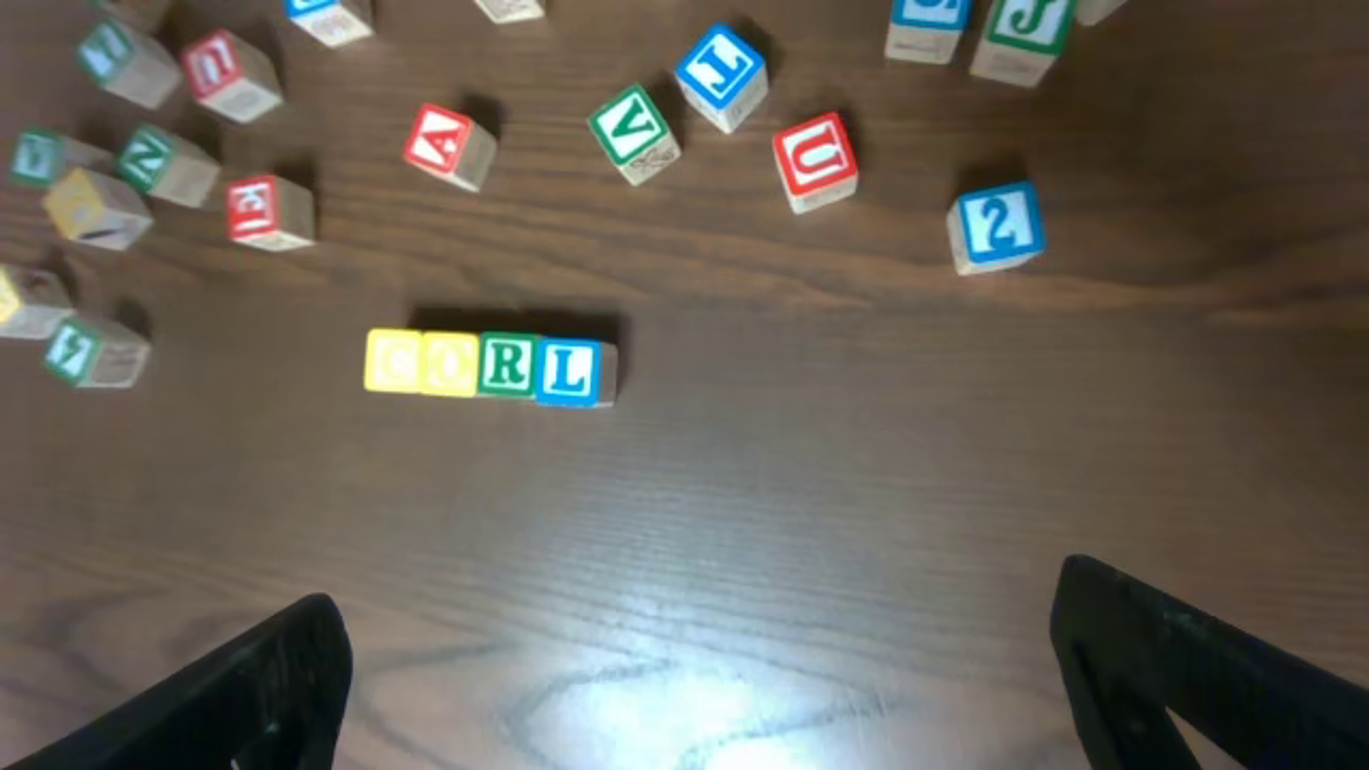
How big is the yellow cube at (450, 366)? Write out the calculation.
Actual span: about 3.0 cm
Endpoints: (450, 334), (450, 396)
Span in pixels = 396 - 334 = 62 px
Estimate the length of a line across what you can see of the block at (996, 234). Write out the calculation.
Actual span: about 3.3 cm
Endpoints: (987, 191), (1004, 269)
Span in pixels = sqrt((1004 - 987)^2 + (269 - 191)^2) = 80 px
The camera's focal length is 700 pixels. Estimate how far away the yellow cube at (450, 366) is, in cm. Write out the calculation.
Distance from the camera = focal length * actual span / span in pixels = 700 * 3.0 / 62 = 33.9 cm
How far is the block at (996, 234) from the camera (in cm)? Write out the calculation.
Distance from the camera = focal length * actual span / span in pixels = 700 * 3.3 / 80 = 28.9 cm
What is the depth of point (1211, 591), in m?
0.29
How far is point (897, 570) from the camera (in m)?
0.32
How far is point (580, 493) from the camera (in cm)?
34.9
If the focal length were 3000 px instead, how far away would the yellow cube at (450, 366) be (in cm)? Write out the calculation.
Distance from the camera = focal length * actual span / span in pixels = 3000 * 3.0 / 62 = 145.2 cm
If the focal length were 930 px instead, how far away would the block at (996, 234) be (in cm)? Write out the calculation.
Distance from the camera = focal length * actual span / span in pixels = 930 * 3.3 / 80 = 38.4 cm
